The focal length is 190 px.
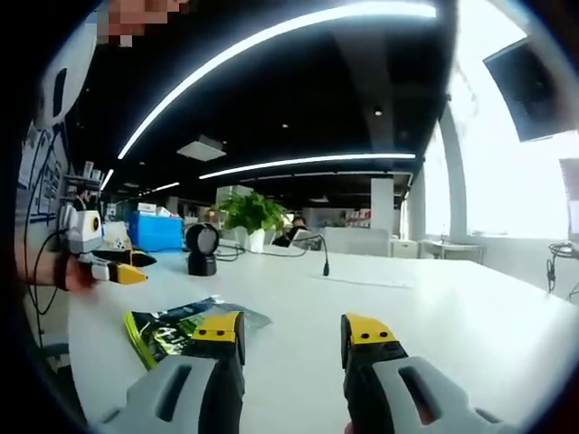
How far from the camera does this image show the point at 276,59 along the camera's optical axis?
1.624 meters

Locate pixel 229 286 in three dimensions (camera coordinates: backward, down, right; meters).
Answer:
(-0.390, 0.142, -0.161)

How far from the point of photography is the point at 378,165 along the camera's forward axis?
448.7 cm

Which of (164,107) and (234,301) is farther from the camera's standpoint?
(164,107)

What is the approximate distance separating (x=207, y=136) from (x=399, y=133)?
3.765 meters

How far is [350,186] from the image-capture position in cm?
542.8

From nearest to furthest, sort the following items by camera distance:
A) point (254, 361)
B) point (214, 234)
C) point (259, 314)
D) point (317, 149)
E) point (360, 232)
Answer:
1. point (254, 361)
2. point (259, 314)
3. point (214, 234)
4. point (360, 232)
5. point (317, 149)

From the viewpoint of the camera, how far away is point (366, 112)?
2.515 meters

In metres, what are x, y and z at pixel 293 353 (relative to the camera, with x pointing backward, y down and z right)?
(-0.177, 0.146, -0.009)

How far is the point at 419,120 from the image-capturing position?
94.66 inches

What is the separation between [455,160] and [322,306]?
2553 millimetres

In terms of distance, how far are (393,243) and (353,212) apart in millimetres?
2577

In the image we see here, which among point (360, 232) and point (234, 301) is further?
point (360, 232)

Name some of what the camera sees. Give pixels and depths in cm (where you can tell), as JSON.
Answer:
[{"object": "stand", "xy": [201, 249], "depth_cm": 43.3}, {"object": "thin black stick", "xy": [326, 263]}, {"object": "big white table", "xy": [434, 307], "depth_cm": 27.7}, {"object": "blue box", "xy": [156, 230], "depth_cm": 59.0}, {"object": "white pot", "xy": [256, 241], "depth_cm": 96.6}]

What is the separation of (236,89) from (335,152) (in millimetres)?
2479

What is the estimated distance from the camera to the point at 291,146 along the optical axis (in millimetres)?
3822

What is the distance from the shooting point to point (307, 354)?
177 millimetres

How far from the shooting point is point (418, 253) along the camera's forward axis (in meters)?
2.362
